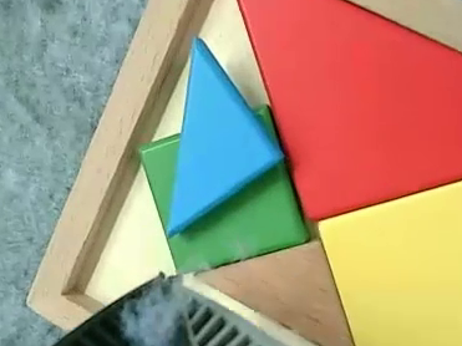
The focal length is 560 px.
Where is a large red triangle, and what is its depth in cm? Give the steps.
Pixel: (386, 98)
Edges: (335, 215), (416, 34)
Apparent size = √((416 − 335)² + (215 − 34)²) = 198 px
True size ≈ 4.4 cm
Distance = focal length × true size / apparent size = 560 × 4.4 / 198 = 12.4 cm
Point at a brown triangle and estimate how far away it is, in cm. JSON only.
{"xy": [293, 291], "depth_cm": 14.0}
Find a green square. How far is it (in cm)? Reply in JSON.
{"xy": [248, 227], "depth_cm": 13.9}
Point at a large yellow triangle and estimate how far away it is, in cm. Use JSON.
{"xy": [448, 286], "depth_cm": 13.0}
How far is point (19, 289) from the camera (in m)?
0.17
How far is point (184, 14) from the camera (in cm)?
13.8
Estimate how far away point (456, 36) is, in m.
0.12
